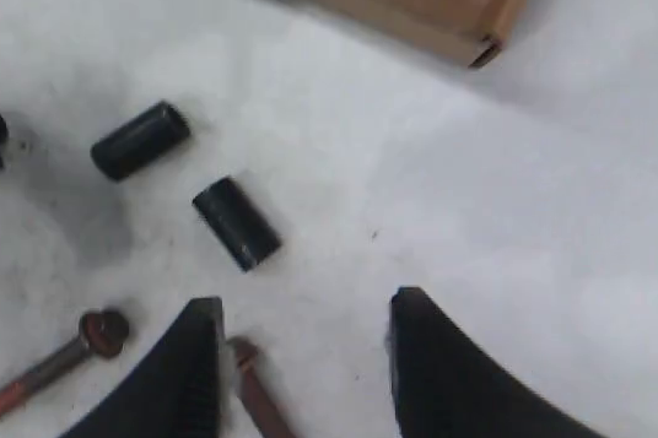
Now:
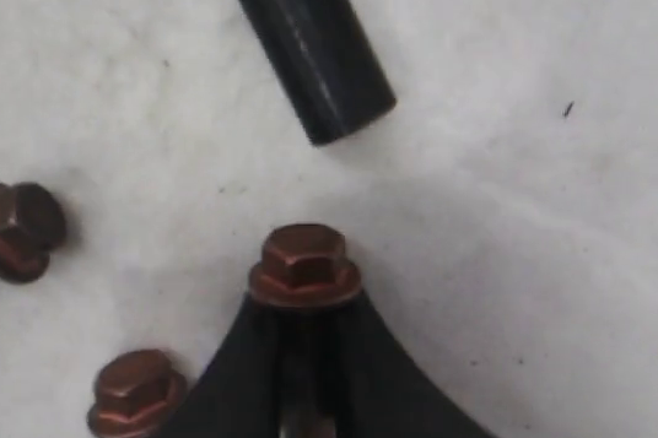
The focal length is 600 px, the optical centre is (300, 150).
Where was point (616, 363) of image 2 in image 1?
hidden
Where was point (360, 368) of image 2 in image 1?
on the gripper
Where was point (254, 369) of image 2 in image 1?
on the gripper
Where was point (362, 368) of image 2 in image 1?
on the gripper
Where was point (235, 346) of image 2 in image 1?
on the gripper
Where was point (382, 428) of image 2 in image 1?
on the gripper
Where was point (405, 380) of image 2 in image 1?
on the gripper
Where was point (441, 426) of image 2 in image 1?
on the gripper
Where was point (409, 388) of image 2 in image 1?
on the gripper
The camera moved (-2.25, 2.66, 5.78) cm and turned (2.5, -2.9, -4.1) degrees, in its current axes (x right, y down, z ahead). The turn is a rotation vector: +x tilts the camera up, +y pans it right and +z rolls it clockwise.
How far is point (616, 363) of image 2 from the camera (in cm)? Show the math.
Same point in image 1: hidden, so can't triangulate
Estimated depth ~ 14.0 cm
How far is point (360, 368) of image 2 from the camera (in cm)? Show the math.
Same point in image 1: it moves with the camera, so can't triangulate
Estimated depth ~ 8.6 cm
